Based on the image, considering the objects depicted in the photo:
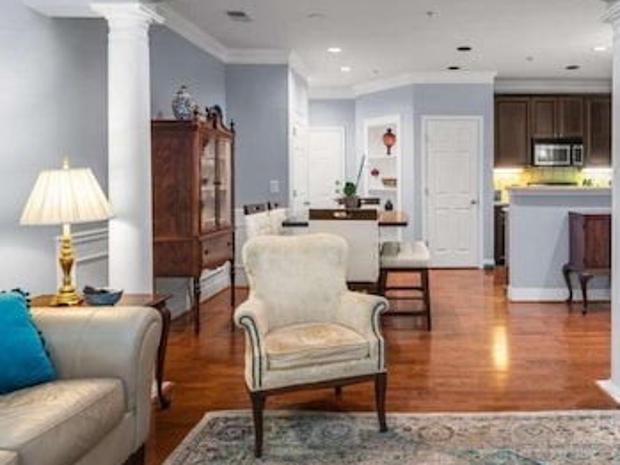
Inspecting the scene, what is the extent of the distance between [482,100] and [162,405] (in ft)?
18.4

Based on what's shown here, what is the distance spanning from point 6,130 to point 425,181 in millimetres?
5209

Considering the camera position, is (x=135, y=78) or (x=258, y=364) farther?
(x=135, y=78)

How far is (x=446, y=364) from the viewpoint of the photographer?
139 inches

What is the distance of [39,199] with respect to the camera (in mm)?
2751

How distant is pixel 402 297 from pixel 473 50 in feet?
9.50

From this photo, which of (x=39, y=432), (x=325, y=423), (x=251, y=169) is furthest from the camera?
(x=251, y=169)

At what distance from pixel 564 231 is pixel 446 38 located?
2.32 meters

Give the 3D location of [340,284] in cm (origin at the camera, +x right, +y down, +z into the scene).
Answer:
(18, 28, 302)

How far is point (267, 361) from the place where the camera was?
2.58 meters

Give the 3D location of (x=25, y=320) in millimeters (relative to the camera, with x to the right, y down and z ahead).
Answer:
(-1048, 320, 2339)

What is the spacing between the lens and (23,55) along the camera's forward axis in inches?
124

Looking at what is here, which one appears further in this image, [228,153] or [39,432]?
[228,153]

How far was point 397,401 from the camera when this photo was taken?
3.04m

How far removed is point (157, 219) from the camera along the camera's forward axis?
452 cm

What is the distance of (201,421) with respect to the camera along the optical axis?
3009 mm

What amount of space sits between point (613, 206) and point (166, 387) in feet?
9.12

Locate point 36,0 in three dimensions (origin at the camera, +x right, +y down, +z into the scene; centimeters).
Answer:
(-144, -126, 315)

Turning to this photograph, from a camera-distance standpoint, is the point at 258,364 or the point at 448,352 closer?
the point at 258,364

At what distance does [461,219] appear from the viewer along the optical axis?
7.19 meters

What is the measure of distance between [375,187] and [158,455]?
582 cm

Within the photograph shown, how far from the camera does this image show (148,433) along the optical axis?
265 centimetres

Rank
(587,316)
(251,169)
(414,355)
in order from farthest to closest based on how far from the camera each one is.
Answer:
(251,169) → (587,316) → (414,355)
